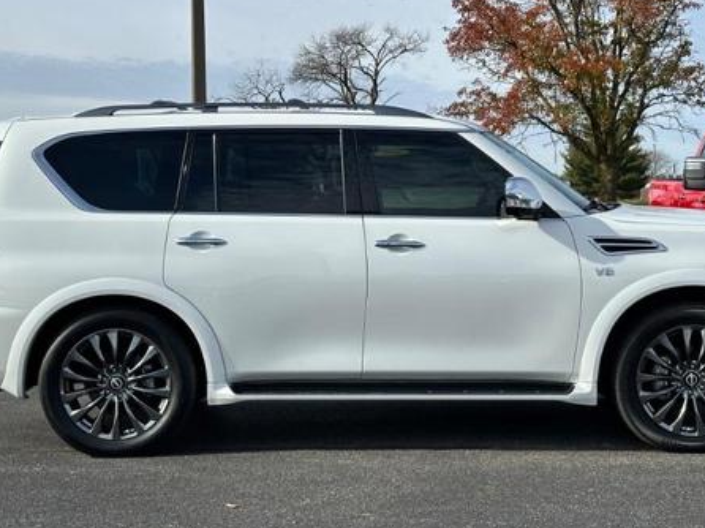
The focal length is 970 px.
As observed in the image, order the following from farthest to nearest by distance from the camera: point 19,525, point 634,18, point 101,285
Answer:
point 634,18, point 101,285, point 19,525

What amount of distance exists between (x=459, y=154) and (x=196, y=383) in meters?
1.94

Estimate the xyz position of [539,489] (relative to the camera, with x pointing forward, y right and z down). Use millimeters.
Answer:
(4794, 925, 1111)

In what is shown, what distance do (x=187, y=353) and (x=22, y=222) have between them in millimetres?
1143

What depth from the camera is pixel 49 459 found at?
17.8ft

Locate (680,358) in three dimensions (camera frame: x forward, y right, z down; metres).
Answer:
(5.26, 1.79, 0.51)

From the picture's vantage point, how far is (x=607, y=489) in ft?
15.7

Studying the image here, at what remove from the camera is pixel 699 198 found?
33.4 feet

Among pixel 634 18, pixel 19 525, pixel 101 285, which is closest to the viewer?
pixel 19 525

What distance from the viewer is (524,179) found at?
203 inches

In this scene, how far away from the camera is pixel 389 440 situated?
226 inches

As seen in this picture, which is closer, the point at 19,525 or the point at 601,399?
the point at 19,525

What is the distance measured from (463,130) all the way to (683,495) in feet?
7.38

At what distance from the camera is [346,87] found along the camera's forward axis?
5875 centimetres

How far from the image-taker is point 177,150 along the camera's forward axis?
543cm

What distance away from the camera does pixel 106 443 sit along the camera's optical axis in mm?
5366

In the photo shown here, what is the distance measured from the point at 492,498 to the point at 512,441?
105cm

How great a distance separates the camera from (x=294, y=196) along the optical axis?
17.6 ft

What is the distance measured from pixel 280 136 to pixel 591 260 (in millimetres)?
1851

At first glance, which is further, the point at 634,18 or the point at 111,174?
the point at 634,18

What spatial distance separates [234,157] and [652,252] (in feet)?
7.72

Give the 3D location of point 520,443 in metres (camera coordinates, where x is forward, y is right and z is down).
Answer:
(5.64, 0.98, 1.04)
